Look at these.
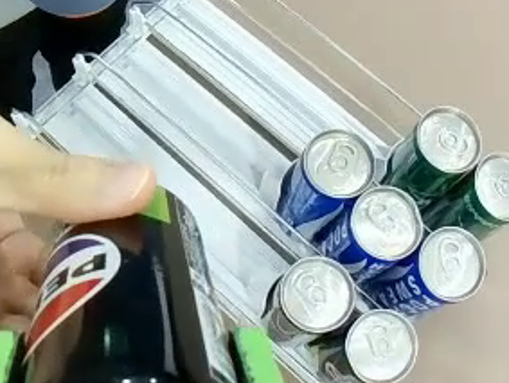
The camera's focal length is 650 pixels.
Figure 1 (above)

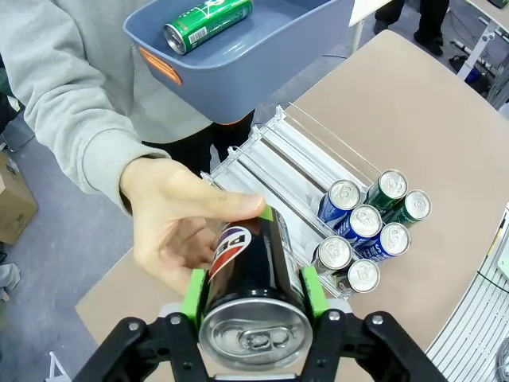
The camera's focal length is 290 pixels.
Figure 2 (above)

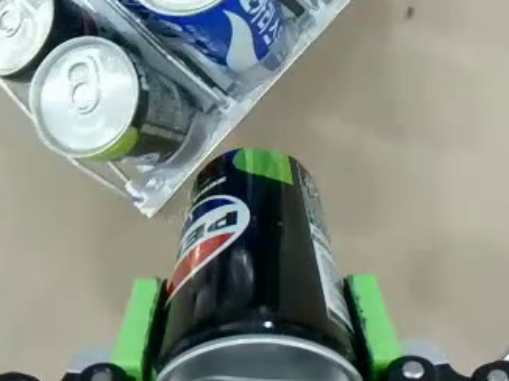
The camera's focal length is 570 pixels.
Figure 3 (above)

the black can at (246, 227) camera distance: 5.8 inches
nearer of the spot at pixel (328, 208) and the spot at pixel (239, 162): The spot at pixel (239, 162)
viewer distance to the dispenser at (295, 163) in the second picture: 23.7 inches
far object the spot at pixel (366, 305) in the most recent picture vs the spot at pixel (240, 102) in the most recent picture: The spot at pixel (240, 102) in the most recent picture
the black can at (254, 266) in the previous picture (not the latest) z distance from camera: 4.8 inches
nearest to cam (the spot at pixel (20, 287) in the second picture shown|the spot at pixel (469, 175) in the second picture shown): The spot at pixel (469, 175) in the second picture shown
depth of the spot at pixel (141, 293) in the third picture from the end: 5.3 inches
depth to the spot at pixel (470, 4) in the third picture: 12.6 inches
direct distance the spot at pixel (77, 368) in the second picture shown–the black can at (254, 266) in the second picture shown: 71.5 inches
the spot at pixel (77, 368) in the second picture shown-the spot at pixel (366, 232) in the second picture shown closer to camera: The spot at pixel (366, 232) in the second picture shown
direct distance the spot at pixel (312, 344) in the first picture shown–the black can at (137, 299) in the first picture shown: 15.9 inches
